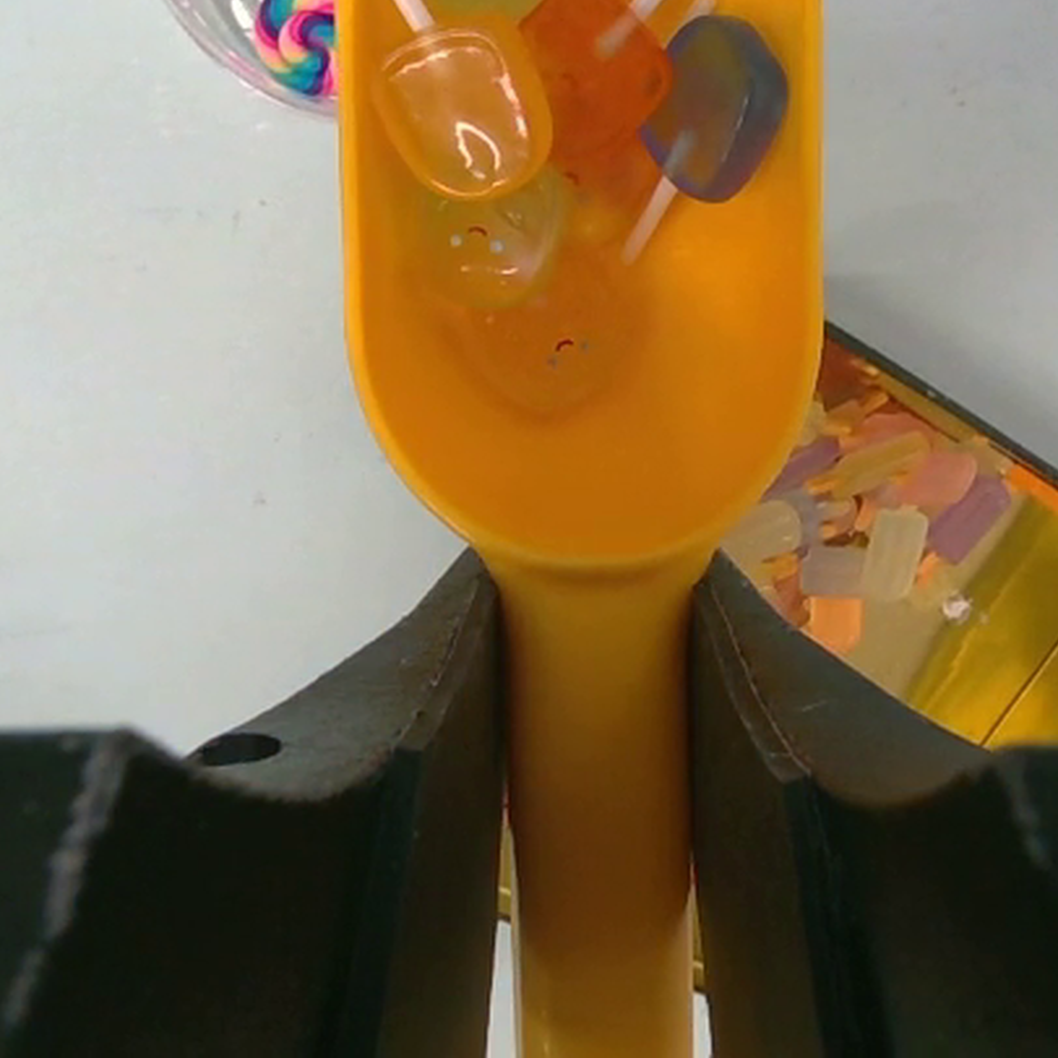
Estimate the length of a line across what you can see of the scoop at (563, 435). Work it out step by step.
True size ≈ 4.8 cm
Edges: (380, 439), (797, 431)
Apparent size = √((797 − 380)² + (439 − 431)²) = 417 px
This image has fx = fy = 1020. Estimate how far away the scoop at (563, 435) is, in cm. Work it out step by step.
Depth = focal length × true size ÷ apparent size = 1020 × 4.8 ÷ 417 = 11.7 cm
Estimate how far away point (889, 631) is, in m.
0.31
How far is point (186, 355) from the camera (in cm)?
26.0
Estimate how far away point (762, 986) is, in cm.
6.8
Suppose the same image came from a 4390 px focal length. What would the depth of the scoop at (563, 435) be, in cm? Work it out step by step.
Depth = focal length × true size ÷ apparent size = 4390 × 4.8 ÷ 417 = 50.5 cm
